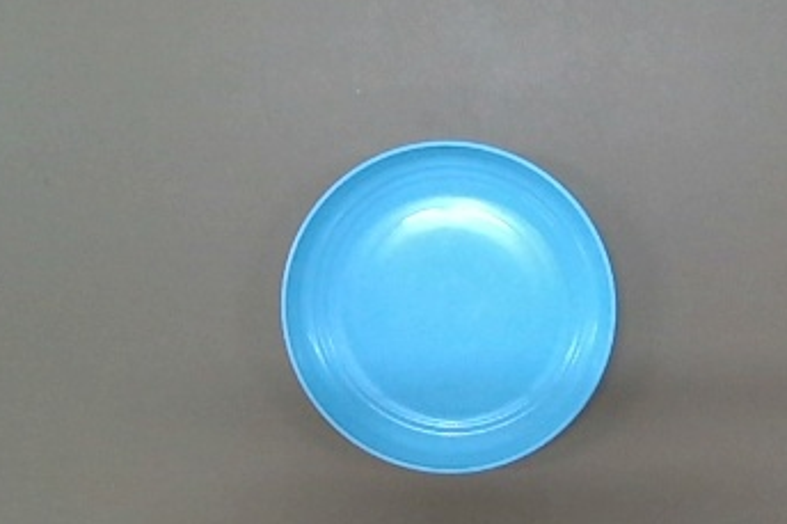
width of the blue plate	19.8 cm.
